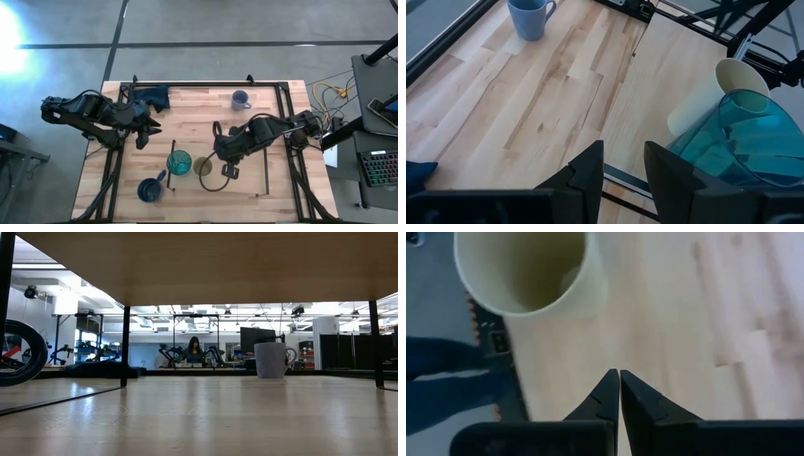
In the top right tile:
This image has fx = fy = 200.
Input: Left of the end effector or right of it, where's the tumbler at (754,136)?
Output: Confirmed: right.
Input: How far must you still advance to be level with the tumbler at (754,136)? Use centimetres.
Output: It's 9.1 cm.
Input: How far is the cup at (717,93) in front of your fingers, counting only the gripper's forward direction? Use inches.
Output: The cup at (717,93): 5.1 in.
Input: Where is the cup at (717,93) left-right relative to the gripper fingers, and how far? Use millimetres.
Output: 117 mm to the right, roughly.
